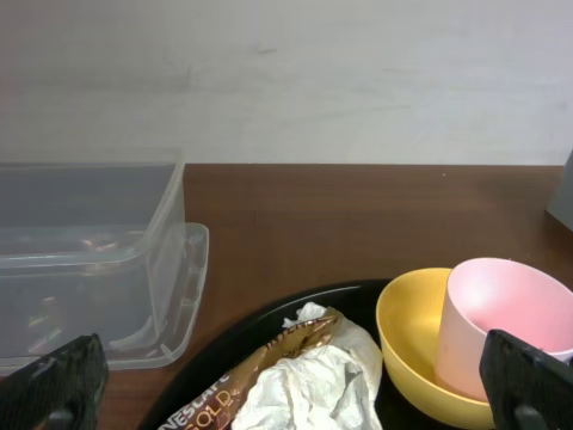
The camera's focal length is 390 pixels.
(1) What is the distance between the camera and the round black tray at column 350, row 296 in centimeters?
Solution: About 34 centimetres.
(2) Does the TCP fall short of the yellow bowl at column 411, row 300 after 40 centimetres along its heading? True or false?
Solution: False.
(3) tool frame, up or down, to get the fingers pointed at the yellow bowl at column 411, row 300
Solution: Down.
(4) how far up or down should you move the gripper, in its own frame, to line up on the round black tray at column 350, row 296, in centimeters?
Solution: Down: 14 centimetres.
